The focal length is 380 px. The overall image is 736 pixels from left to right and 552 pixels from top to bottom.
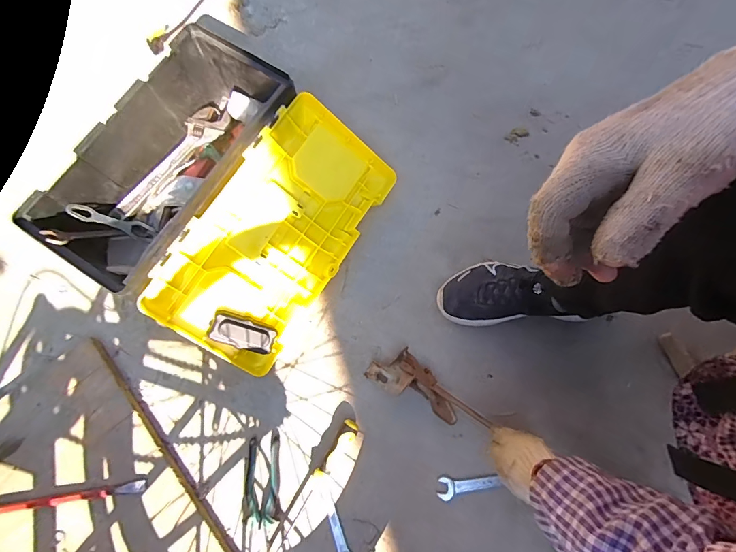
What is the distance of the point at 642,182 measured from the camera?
0.22m

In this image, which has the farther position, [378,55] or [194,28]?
[378,55]

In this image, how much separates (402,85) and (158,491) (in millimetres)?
871

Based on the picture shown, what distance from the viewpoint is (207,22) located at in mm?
866

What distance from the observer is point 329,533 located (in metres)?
0.61

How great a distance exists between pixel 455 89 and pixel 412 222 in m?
0.32

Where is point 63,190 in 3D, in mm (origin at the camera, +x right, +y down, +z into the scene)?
(-488, -137, 611)

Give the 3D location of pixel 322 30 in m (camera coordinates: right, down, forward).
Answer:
(-0.100, -0.541, 0.848)

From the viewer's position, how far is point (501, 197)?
2.455ft

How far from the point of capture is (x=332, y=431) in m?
0.64

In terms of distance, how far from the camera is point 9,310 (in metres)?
0.71

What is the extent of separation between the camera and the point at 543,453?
490 millimetres

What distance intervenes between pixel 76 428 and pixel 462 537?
0.65 metres

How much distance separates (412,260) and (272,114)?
0.35 m

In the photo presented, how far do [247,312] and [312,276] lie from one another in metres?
0.13

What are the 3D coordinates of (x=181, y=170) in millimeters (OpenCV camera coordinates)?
(-365, -206, 749)

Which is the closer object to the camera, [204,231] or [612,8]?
[204,231]

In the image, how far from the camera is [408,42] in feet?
2.75

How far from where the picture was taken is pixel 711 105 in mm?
204

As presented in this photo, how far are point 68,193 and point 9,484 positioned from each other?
476mm
